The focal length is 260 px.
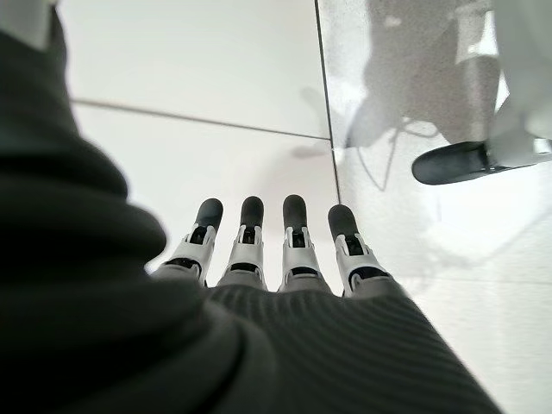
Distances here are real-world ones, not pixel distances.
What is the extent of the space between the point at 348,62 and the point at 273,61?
0.240 metres

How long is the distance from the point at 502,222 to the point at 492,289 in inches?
4.89

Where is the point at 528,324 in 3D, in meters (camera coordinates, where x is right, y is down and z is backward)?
(0.483, 0.204, -0.433)

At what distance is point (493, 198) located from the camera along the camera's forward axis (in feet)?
1.425

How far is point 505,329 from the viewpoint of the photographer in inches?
17.87

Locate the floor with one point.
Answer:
(198,85)

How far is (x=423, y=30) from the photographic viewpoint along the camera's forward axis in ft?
1.447

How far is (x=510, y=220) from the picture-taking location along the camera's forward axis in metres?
0.426

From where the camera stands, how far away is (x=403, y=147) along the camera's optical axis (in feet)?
1.621

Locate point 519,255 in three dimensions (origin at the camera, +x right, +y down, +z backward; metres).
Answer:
(0.453, 0.080, -0.427)

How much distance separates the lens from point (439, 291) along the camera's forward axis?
505mm

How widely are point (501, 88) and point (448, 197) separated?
0.190 metres

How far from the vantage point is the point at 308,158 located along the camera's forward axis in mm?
419

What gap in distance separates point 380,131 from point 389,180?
0.327ft

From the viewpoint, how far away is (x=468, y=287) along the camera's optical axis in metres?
0.476

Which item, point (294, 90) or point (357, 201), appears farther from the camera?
point (357, 201)
